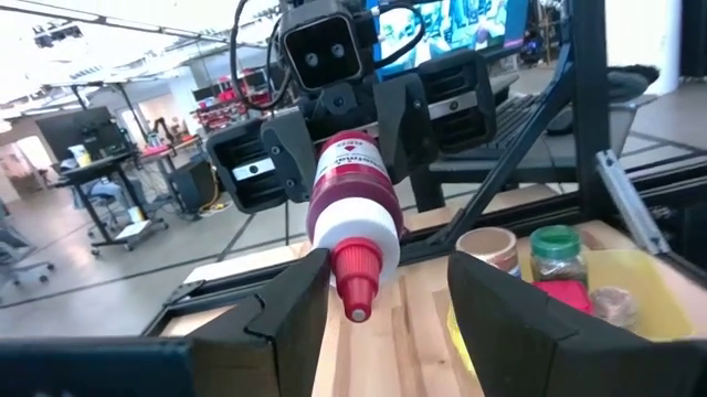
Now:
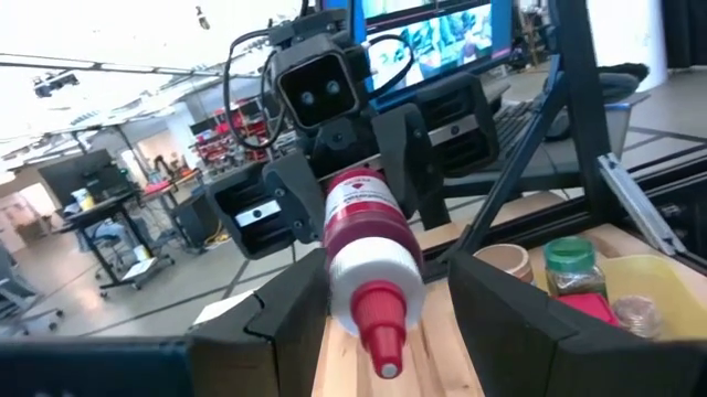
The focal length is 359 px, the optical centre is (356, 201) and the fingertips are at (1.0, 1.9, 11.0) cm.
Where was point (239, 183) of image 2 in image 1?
[238, 137]
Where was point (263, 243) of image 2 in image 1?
[257, 198]
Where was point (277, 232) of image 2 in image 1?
[271, 190]
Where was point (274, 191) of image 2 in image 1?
[271, 148]
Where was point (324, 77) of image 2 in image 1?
[330, 40]
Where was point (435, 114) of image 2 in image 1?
[437, 87]
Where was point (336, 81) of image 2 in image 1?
[342, 44]
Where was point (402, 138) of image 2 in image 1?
[401, 107]
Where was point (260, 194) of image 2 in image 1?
[257, 151]
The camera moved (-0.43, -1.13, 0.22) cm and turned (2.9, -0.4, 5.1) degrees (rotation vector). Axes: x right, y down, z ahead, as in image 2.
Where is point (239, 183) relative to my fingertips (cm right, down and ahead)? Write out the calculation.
Match in image 1: (238, 137)
Lens distortion: small
Corrected for the turn = (238, 137) rotated by (-2.9, 0.4, -5.1) degrees = (237, 166)
Parallax in y = 166 - 183 = -17 px
Pixels from centre = 166 - 201 = -35 px
Depth = (focal length * move down - pixels from centre * move ahead) / parallax = (359 * (-1.13) - (-35) * 0.22) / (-17) = (-405.67 - (-7.7)) / (-17) = -397.97 / (-17) = 23.4 cm
Right of the camera = (x - centre x) * depth / focal length = (239 - 356) * 23.4 / 359 = -7.6 cm
Down from the camera = (y - centre y) * depth / focal length = (183 - 201) * 23.4 / 359 = -1.2 cm
From the fingertips = (right, down, depth) - fingertips = (-7.6, -1.2, 23.4) - (1.0, 1.9, 11.0) = (-8.6, -3.1, 12.4) cm
Between the fingers? no
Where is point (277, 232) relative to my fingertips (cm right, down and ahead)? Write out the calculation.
Match in image 1: (271, 190)
Lens distortion: small
Corrected for the turn = (271, 190) rotated by (-2.9, 0.4, -5.1) degrees = (274, 216)
Parallax in y = 216 - 232 = -16 px
Pixels from centre = 216 - 201 = 15 px
Depth = (focal length * move down - pixels from centre * move ahead) / parallax = (359 * (-1.13) - 15 * 0.22) / (-16) = (-405.67 - 3.3) / (-16) = -408.97 / (-16) = 25.6 cm
Right of the camera = (x - centre x) * depth / focal length = (277 - 356) * 25.6 / 359 = -5.6 cm
Down from the camera = (y - centre y) * depth / focal length = (232 - 201) * 25.6 / 359 = 2.2 cm
From the fingertips = (right, down, depth) - fingertips = (-5.6, 2.2, 25.6) - (1.0, 1.9, 11.0) = (-6.6, 0.3, 14.6) cm
Between the fingers? no
